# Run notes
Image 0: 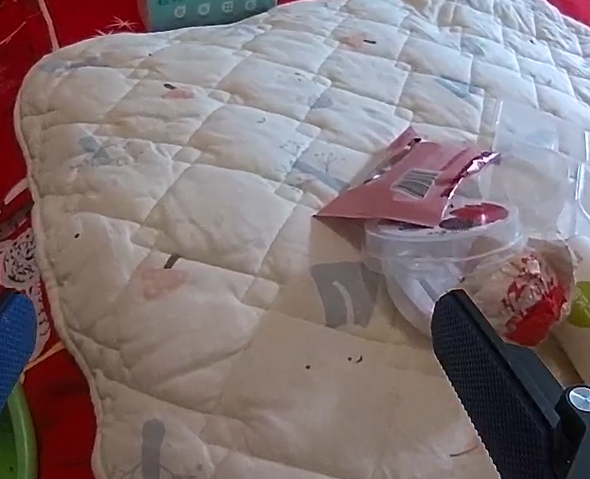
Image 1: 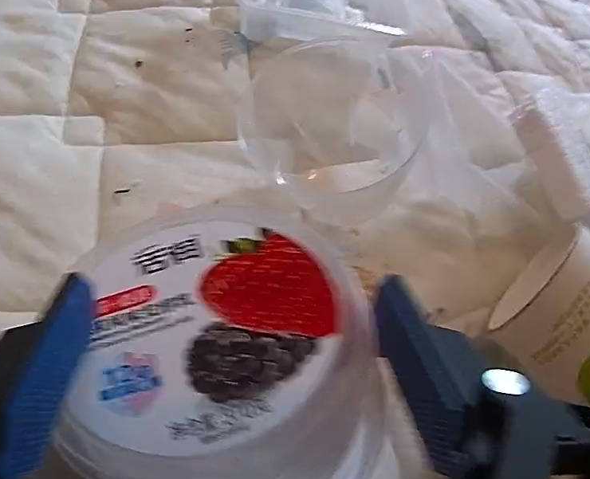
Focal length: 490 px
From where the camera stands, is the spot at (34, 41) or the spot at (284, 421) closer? The spot at (284, 421).
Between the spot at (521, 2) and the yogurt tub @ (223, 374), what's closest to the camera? The yogurt tub @ (223, 374).
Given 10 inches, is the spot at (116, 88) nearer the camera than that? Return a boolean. True
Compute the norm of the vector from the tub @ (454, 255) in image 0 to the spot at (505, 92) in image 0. 11.4 inches.
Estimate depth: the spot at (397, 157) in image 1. 8.6 inches.
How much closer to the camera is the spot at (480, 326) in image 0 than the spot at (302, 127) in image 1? 4.4 inches.
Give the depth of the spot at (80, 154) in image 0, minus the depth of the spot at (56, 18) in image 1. 5.9 inches.
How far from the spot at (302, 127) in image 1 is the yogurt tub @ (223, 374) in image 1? 5.1 inches.
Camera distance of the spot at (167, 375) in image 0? 9.0 inches.
